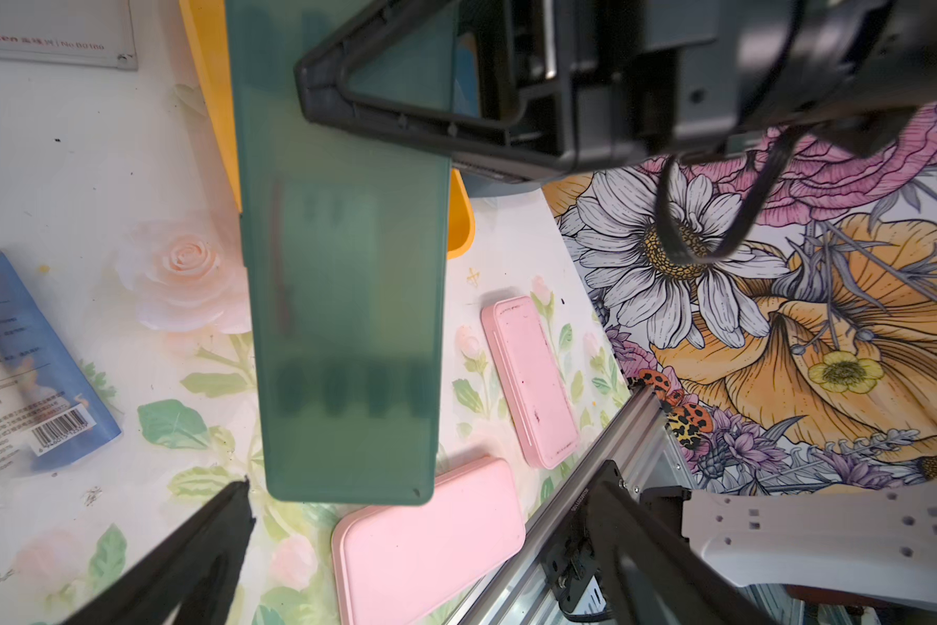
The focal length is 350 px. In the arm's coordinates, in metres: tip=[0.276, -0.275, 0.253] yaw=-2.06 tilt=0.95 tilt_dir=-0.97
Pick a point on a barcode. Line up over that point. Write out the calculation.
Barcode: pixel (75, 421)
Where the gripper would land: (348, 481)
Error right in the image ≈ -0.119 m
Error up in the image ≈ 0.025 m
Image right, in the arm's axes = (cos(yaw), sin(yaw)) = (cos(-2.06), sin(-2.06)) = (-0.470, -0.883)
Image up, in the arm's axes = (-sin(yaw), cos(yaw)) = (0.883, -0.470)
Move = error right × image right + error up × image up = -0.119 × (-0.470, -0.883) + 0.025 × (0.883, -0.470) = (0.078, 0.093) m
Target = tip + move = (0.276, -0.275) + (0.078, 0.093) = (0.354, -0.182) m
Length of the move = √(0.078² + 0.093²) = 0.121 m
Lined up already (within 0.02 m)? 0.121 ≥ 0.02, so no
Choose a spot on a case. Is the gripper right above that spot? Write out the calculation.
Case: pixel (510, 321)
Where the gripper would land: (348, 481)
Error right in the image ≈ 0.276 m
Error up in the image ≈ 0.148 m
Image right, in the arm's axes = (cos(yaw), sin(yaw)) = (cos(-2.06), sin(-2.06)) = (-0.470, -0.883)
Image up, in the arm's axes = (-sin(yaw), cos(yaw)) = (0.883, -0.470)
Move = error right × image right + error up × image up = 0.276 × (-0.470, -0.883) + 0.148 × (0.883, -0.470) = (0.001, -0.313) m
Target = tip + move = (0.276, -0.275) + (0.001, -0.313) = (0.277, -0.588) m
Length of the move = √(0.001² + (-0.313)²) = 0.313 m
Lined up (within 0.02 m)? 0.313 ≥ 0.02, so no
